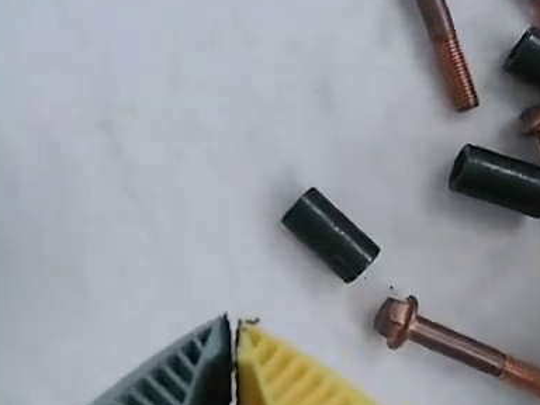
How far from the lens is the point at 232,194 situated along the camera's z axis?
23.8cm

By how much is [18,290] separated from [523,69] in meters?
0.201

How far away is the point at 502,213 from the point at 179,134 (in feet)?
0.405

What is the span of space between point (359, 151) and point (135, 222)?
88 mm

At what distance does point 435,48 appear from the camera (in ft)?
0.776

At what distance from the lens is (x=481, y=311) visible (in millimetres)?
228

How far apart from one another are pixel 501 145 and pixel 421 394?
3.76 inches

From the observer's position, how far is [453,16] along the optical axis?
0.792 ft

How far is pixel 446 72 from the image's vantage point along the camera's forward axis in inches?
9.20

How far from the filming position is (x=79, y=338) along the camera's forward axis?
23.5 cm

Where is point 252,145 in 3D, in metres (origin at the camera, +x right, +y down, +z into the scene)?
(-0.007, -0.021, 0.240)

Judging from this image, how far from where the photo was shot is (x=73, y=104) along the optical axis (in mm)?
246

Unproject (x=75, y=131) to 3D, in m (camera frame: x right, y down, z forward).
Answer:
(-0.074, -0.027, 0.245)

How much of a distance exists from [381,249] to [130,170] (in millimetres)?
99

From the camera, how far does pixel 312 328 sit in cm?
23.1

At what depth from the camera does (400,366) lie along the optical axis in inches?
8.96

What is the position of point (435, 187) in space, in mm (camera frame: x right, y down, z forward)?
(61, -5, 234)

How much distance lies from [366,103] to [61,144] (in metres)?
0.117
